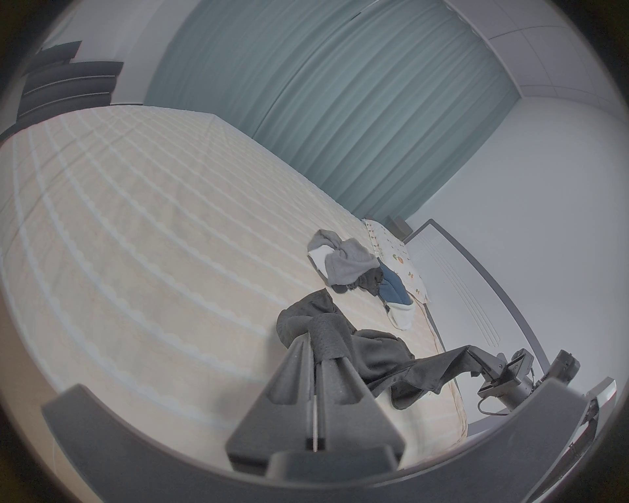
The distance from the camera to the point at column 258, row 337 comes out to 254 millimeters.
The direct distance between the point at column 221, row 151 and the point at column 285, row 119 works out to 952 millimeters.
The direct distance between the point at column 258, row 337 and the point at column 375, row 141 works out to 1649 millimeters.
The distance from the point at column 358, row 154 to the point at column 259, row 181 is 1118 millimeters.
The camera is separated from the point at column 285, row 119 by 1239 millimeters.
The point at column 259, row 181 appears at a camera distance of 654 millimeters.
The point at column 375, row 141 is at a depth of 1294 millimeters.
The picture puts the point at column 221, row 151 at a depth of 626 millimeters.
